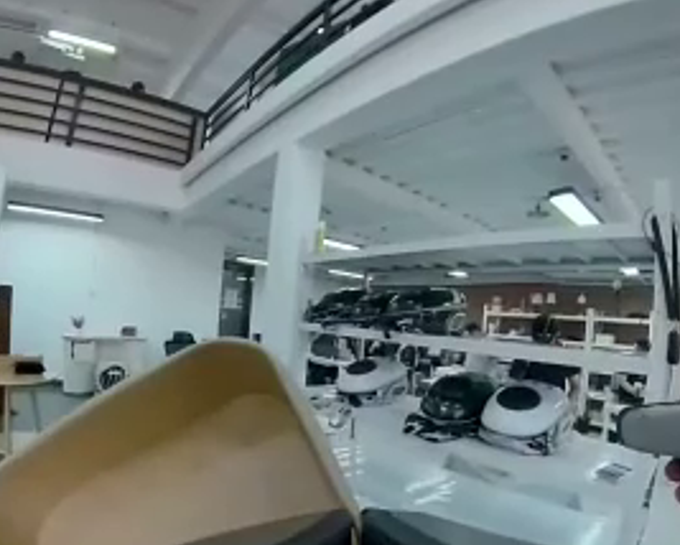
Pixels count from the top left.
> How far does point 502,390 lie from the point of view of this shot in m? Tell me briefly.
Point 502,390 is at a depth of 1.50 m.
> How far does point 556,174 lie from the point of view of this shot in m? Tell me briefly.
Point 556,174 is at a depth of 3.04 m.
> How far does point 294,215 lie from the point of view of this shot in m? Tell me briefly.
Point 294,215 is at a depth of 2.50 m.
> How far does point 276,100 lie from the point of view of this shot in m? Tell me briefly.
Point 276,100 is at a depth of 2.66 m.
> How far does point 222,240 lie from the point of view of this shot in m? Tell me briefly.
Point 222,240 is at a depth of 6.05 m.
